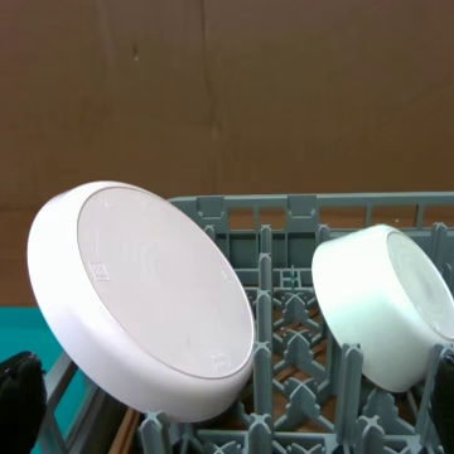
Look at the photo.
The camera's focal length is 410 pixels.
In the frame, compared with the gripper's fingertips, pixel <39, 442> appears lower.
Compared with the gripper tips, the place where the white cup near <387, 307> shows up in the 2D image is higher.
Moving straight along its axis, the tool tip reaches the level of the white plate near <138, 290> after 5.1 inches.
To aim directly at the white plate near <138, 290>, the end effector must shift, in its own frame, down.
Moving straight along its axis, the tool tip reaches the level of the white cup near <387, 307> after 5.1 inches.
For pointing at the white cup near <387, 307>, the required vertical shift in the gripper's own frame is down.
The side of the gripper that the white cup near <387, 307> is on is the right.
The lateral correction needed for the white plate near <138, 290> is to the left.
